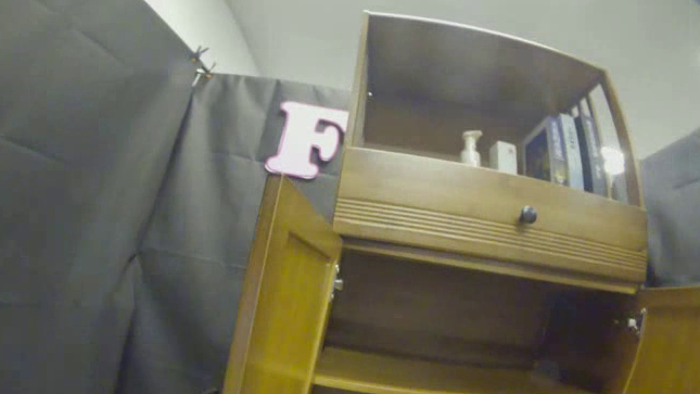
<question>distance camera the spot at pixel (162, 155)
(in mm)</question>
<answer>About 615 millimetres.</answer>
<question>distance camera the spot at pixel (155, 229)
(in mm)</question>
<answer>About 559 millimetres.</answer>
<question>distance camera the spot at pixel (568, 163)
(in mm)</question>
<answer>About 363 millimetres.</answer>
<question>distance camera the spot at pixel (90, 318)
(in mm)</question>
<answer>About 455 millimetres.</answer>
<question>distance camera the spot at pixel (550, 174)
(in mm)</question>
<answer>About 377 millimetres.</answer>
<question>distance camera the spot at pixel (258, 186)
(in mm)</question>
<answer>About 597 millimetres.</answer>
